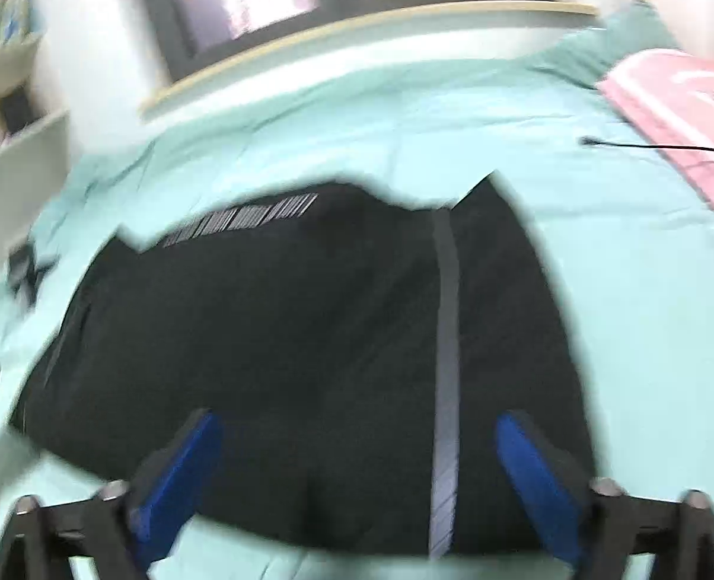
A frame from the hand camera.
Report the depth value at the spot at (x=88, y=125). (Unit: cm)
94.9 centimeters
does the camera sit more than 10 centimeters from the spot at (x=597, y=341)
Yes
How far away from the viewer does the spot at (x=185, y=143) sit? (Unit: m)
0.894 meters
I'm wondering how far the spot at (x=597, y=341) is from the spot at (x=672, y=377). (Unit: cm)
6.8 centimeters
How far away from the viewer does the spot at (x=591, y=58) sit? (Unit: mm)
573 millimeters
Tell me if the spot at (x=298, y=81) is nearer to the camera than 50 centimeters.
No
